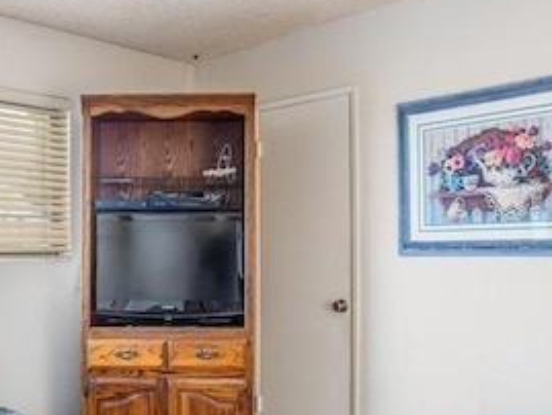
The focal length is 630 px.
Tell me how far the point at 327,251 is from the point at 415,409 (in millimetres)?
946

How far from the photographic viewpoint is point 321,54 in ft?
12.3

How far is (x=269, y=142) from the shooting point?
390 cm

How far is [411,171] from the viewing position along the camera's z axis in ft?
10.9

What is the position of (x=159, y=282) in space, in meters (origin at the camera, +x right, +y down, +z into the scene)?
(-0.63, 0.40, 3.30)

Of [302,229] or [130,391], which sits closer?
[130,391]

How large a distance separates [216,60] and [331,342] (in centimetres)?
199

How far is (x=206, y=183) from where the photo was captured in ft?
11.9

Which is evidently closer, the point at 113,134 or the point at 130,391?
the point at 130,391

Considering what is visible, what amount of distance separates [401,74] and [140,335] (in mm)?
1856

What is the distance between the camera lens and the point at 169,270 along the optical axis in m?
3.32

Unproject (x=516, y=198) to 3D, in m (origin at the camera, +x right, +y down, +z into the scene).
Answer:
(1.03, -0.02, 2.99)

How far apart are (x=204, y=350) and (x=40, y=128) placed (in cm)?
154

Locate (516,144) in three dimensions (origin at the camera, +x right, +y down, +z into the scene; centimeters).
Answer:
(102, -25, 301)

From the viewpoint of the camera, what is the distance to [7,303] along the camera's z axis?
3.19m

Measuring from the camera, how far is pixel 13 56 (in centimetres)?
335

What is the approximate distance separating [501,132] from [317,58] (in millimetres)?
1160

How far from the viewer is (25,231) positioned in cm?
335

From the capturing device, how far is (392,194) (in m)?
3.39

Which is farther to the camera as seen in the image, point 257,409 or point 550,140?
point 257,409

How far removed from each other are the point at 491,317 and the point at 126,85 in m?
2.46
